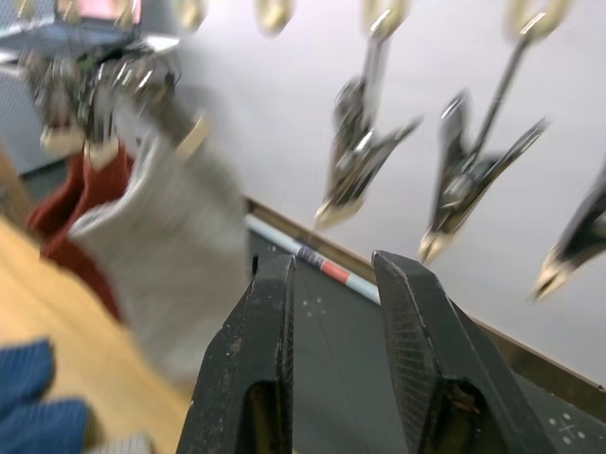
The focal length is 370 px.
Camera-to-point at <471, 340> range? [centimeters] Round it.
About 6 centimetres
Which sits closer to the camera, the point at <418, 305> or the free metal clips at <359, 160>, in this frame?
The point at <418, 305>
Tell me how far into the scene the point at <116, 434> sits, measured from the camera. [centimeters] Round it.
About 26 centimetres
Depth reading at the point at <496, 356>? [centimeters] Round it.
About 6 centimetres
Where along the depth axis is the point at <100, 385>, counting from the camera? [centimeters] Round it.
About 28 centimetres
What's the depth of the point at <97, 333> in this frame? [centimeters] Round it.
About 32 centimetres
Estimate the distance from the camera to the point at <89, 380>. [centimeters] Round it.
About 29 centimetres
